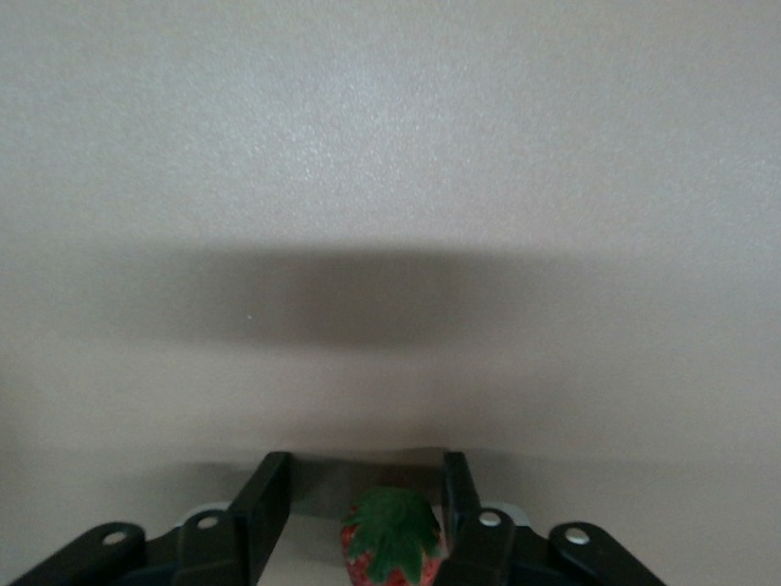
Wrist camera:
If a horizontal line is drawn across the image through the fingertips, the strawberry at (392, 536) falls below it.
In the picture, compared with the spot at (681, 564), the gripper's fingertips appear higher.
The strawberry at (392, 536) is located 3.4cm from the end effector's fingertips.
